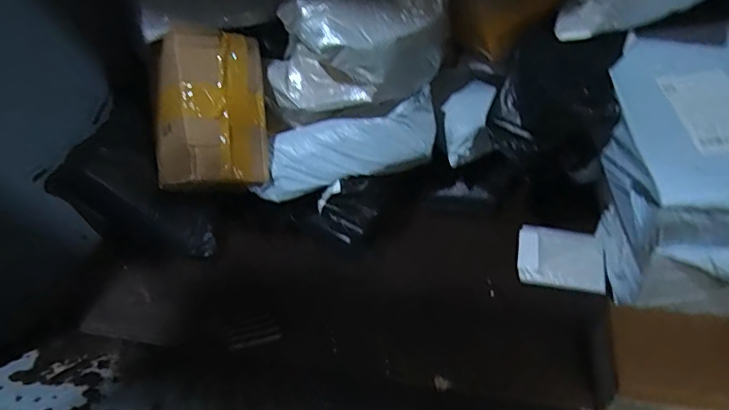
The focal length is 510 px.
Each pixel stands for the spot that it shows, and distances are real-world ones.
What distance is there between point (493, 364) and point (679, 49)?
482 mm

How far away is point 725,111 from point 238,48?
63.6 cm

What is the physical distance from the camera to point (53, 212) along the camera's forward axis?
80.7 cm

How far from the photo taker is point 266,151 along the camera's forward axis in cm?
78.3

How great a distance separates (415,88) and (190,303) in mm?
480

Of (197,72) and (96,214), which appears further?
(96,214)

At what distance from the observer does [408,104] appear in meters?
0.757

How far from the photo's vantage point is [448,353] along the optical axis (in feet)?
2.450

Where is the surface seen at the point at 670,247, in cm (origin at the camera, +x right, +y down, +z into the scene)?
(33.7, 4.7, 56.2)

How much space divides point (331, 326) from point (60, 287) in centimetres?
51.2

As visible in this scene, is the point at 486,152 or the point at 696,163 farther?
the point at 486,152

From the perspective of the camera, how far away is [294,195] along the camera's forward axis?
80.5 cm

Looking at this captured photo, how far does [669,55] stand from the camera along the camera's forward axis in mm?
628

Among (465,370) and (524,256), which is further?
(524,256)

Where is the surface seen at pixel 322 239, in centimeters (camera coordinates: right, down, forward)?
(-6.9, 5.6, 82.7)

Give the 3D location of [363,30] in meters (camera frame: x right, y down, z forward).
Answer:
(-0.001, -0.241, 0.705)

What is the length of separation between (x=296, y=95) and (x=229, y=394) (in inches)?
17.48

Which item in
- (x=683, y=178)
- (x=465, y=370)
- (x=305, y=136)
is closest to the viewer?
(x=683, y=178)

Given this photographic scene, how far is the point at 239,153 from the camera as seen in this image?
0.751 m

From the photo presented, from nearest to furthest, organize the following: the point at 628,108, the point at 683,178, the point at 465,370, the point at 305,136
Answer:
the point at 683,178
the point at 628,108
the point at 465,370
the point at 305,136

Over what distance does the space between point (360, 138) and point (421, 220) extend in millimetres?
175

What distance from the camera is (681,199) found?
0.497 m

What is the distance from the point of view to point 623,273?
0.710 metres
